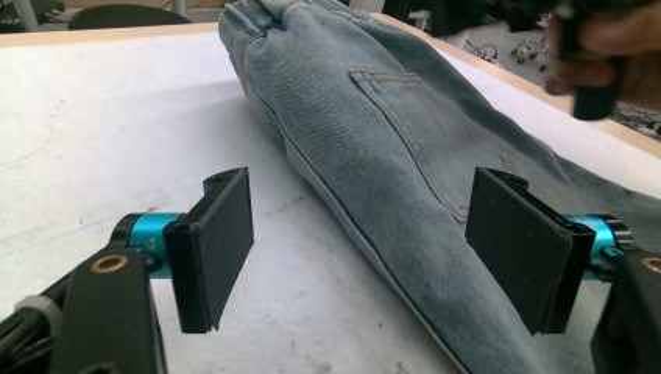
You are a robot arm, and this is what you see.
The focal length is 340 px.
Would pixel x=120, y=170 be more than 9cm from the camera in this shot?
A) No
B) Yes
B) Yes
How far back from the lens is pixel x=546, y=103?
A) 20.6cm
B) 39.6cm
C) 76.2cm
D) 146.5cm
B) 39.6cm
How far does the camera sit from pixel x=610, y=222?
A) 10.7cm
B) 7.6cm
B) 7.6cm
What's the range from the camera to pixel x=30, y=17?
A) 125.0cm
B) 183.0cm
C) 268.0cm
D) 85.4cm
A) 125.0cm
